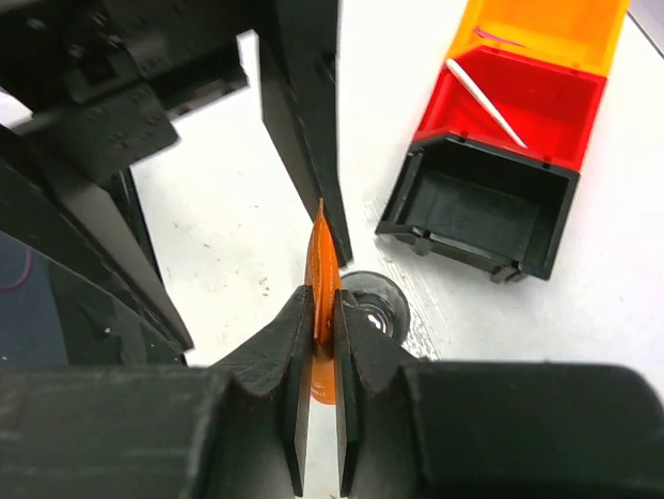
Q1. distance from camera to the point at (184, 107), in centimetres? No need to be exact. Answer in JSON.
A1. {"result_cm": 16}

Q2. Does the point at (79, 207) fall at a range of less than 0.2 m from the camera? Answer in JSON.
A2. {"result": true}

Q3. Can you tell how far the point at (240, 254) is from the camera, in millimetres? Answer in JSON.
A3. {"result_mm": 523}

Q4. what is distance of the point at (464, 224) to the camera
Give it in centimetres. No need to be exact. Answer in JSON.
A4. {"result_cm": 50}

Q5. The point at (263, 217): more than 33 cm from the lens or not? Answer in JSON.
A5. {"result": true}

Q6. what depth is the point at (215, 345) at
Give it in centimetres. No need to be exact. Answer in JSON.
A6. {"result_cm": 50}

